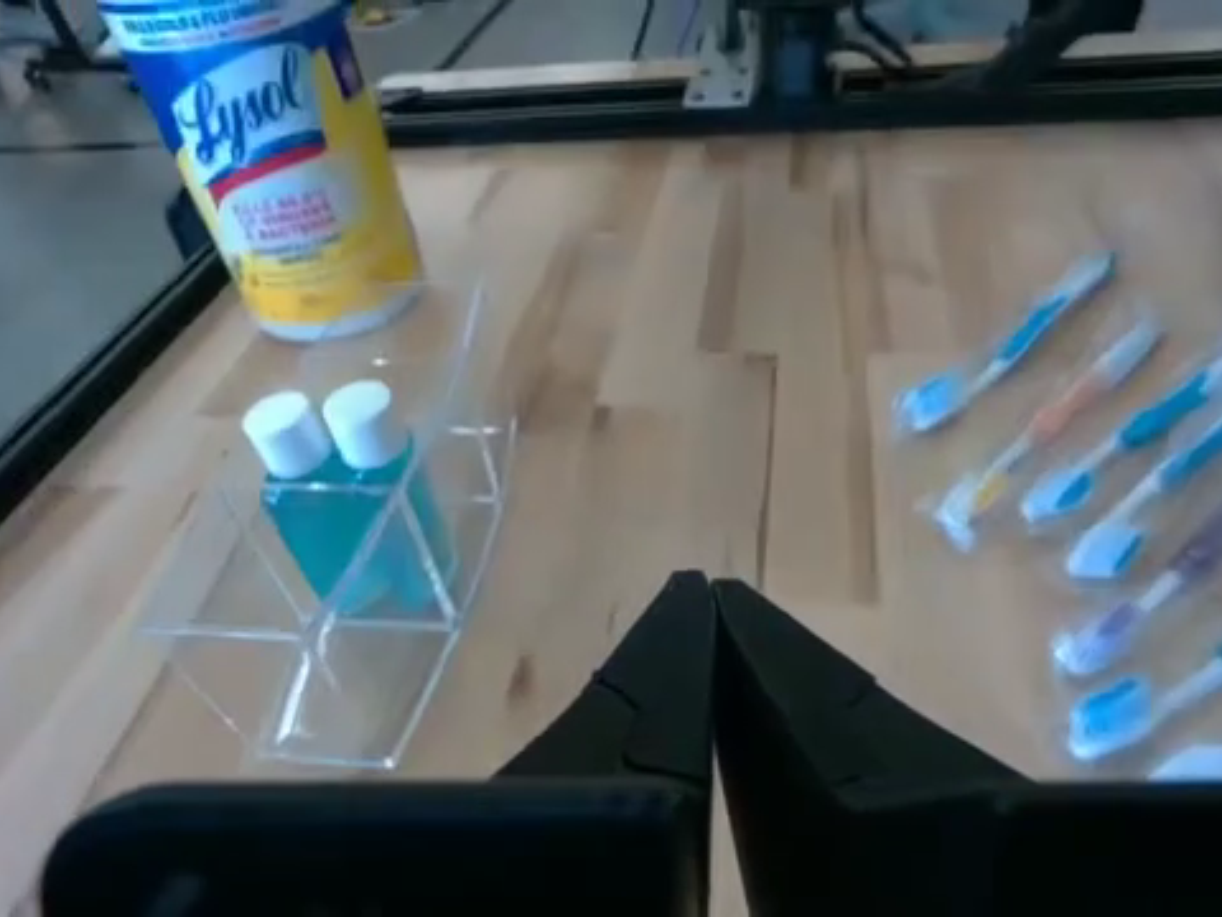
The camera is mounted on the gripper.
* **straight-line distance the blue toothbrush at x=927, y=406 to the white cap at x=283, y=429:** 262 millimeters
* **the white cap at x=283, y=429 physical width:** 22 millimeters
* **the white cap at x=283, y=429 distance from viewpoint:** 266 millimeters
